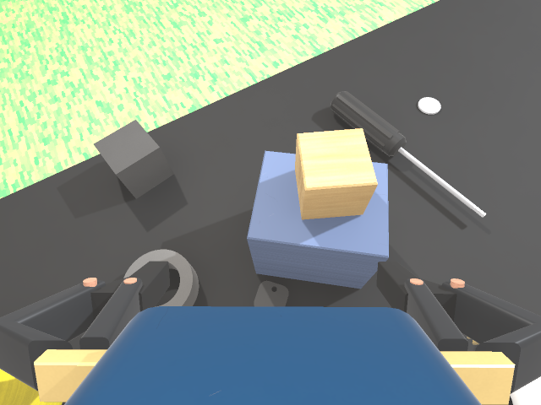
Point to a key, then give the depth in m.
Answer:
(271, 296), 0.234 m

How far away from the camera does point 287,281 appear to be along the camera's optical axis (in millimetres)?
242

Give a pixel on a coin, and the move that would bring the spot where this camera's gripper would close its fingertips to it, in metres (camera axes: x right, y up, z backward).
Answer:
(428, 105), offset (0.154, 0.127, -0.168)

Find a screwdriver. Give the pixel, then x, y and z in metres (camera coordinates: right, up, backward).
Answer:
(385, 136), at (0.098, 0.057, -0.278)

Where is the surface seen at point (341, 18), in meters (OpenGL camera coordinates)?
(0.302, 0.787, -1.385)

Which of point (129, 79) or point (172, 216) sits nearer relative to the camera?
point (172, 216)

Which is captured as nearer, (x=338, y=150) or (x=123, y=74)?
(x=338, y=150)

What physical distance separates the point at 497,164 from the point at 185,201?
0.274m

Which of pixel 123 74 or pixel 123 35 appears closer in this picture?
pixel 123 74

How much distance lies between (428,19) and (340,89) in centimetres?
15.8

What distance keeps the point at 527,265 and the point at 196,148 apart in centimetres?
28.6

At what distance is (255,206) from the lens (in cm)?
19.0

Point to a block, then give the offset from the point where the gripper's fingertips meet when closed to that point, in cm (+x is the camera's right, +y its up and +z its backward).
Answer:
[333,174], offset (3.0, 4.7, -1.0)

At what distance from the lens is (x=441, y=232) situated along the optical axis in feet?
0.841

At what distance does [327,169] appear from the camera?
0.522 ft

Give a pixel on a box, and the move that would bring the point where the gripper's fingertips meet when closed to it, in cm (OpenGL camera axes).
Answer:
[314, 240], offset (2.3, 1.2, -3.1)

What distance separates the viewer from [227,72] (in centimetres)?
125.2

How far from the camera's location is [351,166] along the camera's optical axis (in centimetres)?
15.9

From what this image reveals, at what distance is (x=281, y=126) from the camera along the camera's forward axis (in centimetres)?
31.3

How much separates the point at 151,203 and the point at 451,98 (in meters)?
0.305

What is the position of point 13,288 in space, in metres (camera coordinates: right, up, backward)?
(-0.195, -0.066, -0.247)

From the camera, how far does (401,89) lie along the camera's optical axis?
1.083ft
